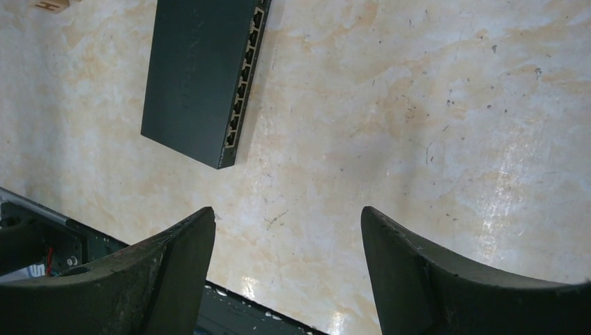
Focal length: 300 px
Operator: Find the distance between point (302, 226) and the camera. Reply in plain English.
Robot: 27.4 cm, roughly.
Operator: Determine the distance from point (302, 226) to point (56, 239). Reply in plain English.
Robot: Looks like 38.1 cm.
Operator: please estimate depth for point (98, 118)
Reply in plain English.
Robot: That's 36.2 cm.
Operator: Order point (332, 222) and point (56, 239) by distance to the camera: which is closest? Reply in plain English.
Robot: Going with point (332, 222).
Operator: how far away is point (27, 202) from the camera in this shot
Reply in plain English.
Robot: The depth is 45.9 cm.
Operator: Depth of point (488, 90) from the viewer? Reply in plain English.
Robot: 19.9 cm.
Operator: If I'm looking through this camera, how far away is point (463, 202)? Reply in plain English.
Robot: The depth is 21.6 cm.
